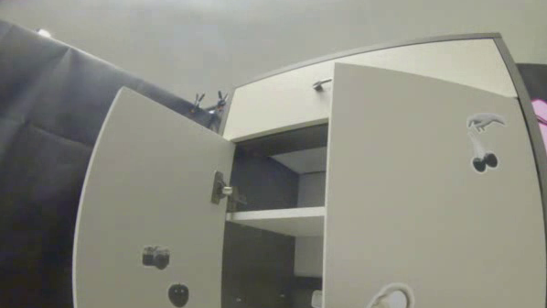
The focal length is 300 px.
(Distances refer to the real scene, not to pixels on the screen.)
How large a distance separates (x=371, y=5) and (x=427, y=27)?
35.8cm

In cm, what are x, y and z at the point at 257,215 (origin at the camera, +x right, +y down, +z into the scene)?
(-2.7, 11.0, 46.2)

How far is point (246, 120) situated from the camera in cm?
53.0

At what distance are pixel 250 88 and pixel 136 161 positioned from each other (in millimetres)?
302

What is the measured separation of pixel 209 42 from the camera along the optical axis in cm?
177.2

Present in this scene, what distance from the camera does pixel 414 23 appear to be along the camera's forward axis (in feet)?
4.600

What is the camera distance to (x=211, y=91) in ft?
7.124

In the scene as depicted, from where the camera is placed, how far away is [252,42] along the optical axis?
1.757 meters

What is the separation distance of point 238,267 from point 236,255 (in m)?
0.025

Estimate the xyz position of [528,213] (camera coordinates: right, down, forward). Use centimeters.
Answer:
(27.0, 5.9, 22.1)

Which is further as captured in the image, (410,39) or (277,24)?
(277,24)

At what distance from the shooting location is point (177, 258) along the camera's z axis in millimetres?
365

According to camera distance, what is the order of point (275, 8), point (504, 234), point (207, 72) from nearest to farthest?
point (504, 234) → point (275, 8) → point (207, 72)

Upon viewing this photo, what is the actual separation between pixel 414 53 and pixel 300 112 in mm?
217

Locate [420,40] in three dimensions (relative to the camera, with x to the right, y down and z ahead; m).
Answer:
(0.228, -0.233, 0.426)

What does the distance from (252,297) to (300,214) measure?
23.3 centimetres

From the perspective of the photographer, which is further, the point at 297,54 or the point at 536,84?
the point at 297,54

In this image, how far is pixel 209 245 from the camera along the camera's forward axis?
1.386ft

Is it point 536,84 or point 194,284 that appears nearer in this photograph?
point 194,284

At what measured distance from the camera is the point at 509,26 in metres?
1.177

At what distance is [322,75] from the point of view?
0.494 metres

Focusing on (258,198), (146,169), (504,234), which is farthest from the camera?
(258,198)

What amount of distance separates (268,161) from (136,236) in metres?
0.359
